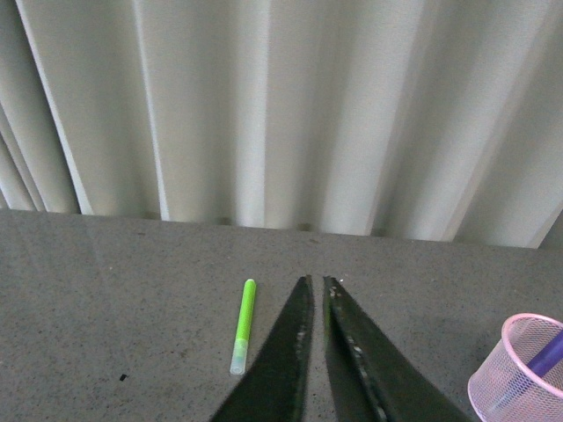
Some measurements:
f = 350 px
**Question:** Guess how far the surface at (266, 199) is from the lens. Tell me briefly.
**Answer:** 56.3 cm, roughly.

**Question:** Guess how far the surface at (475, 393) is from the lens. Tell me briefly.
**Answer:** 36.6 cm, roughly.

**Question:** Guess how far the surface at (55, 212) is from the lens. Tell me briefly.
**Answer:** 59.8 cm, roughly.

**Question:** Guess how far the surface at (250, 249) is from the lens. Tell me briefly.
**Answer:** 55.5 cm, roughly.

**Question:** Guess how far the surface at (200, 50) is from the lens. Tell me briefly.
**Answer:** 45.5 cm, roughly.

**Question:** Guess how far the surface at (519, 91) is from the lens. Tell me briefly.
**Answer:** 48.4 cm, roughly.

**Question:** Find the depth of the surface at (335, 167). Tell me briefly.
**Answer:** 55.6 cm from the camera.

